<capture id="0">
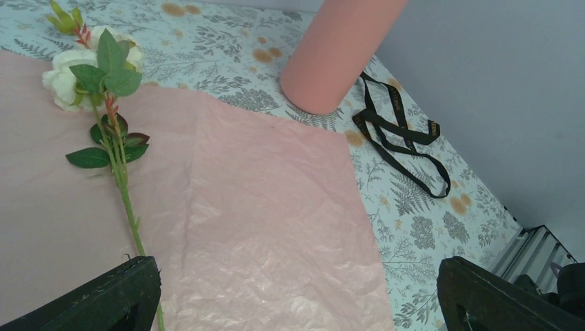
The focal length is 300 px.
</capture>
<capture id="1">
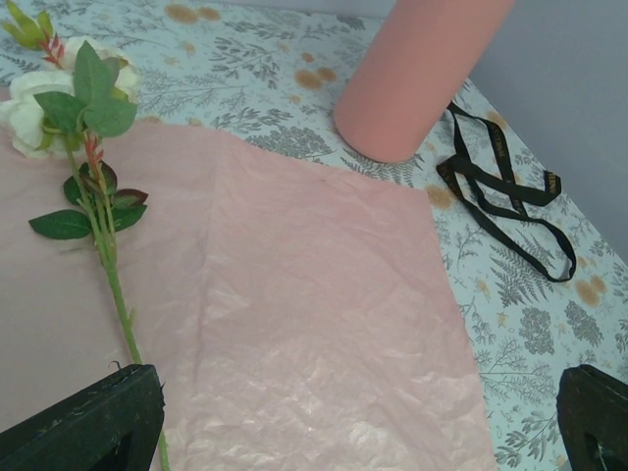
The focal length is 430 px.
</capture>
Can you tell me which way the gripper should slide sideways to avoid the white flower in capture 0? right
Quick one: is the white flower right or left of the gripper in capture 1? left
